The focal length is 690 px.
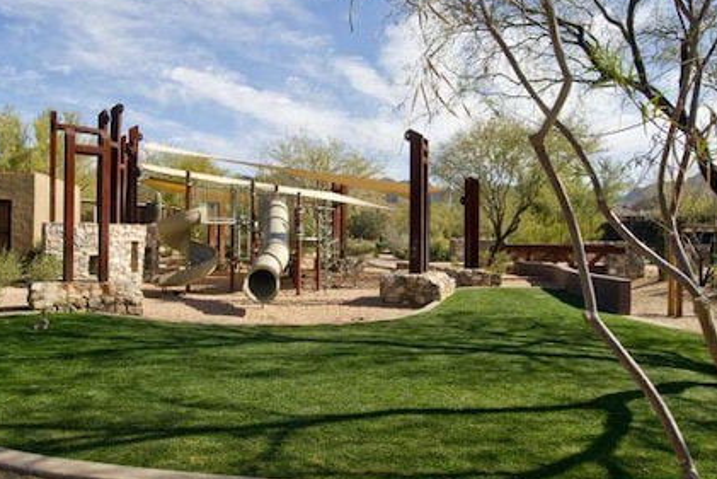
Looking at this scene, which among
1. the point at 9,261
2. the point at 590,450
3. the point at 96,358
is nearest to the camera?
the point at 590,450

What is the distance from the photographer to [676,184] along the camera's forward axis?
7.82ft

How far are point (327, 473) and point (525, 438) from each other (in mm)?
1472

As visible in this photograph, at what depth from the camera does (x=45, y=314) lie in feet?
30.1

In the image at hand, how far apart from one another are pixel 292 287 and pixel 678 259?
14473 millimetres

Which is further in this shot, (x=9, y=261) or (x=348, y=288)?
(x=348, y=288)

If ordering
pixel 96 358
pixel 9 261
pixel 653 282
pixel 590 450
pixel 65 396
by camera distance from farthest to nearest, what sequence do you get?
pixel 653 282
pixel 9 261
pixel 96 358
pixel 65 396
pixel 590 450

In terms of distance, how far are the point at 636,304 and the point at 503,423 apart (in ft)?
40.0

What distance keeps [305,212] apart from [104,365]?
12.4 meters

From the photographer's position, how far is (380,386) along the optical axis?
19.6 ft

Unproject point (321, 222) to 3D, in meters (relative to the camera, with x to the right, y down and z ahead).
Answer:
(-0.90, -0.41, 16.51)

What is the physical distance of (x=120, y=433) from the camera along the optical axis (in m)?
4.32

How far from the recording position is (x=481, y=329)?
9.72 metres

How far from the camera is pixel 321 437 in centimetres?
442

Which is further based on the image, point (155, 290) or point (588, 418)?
point (155, 290)

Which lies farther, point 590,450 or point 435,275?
point 435,275

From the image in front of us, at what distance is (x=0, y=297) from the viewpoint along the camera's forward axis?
11061mm

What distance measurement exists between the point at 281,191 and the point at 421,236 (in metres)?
4.23

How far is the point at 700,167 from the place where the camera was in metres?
2.90

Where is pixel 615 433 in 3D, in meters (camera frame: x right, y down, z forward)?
(1.73, 1.31, 4.76)

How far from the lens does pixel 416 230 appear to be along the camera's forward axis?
44.9ft

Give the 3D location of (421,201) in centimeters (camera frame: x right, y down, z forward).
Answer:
(124, -75, 1380)

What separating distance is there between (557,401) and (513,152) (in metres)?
20.2
